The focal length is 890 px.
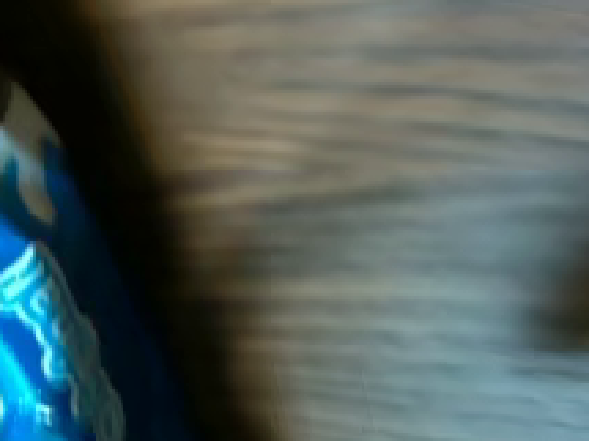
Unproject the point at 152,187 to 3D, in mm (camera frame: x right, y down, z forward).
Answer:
(-20, -5, 124)

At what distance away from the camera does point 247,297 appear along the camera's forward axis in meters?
0.125

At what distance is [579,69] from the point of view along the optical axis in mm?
95

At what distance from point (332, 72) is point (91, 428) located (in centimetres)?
5.2

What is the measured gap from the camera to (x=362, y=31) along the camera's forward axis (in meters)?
0.102

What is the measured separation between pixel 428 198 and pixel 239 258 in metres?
0.028

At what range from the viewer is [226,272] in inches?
4.92

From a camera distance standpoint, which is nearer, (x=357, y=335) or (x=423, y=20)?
(x=423, y=20)

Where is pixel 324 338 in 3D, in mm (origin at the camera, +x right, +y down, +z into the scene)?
(4, 16, 123)

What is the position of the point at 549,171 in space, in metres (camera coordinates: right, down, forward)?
(0.025, -0.005, 0.101)

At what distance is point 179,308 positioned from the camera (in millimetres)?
132

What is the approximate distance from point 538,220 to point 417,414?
0.109 ft

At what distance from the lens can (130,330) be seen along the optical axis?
0.394 ft

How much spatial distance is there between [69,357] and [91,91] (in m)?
0.037

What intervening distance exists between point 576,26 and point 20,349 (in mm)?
68

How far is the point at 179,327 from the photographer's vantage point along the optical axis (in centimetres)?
13.4

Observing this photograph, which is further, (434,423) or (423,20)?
(434,423)

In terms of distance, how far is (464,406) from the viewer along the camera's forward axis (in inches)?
4.69

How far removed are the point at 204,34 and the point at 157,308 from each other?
4.4 centimetres

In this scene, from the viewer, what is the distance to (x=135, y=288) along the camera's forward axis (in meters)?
0.134
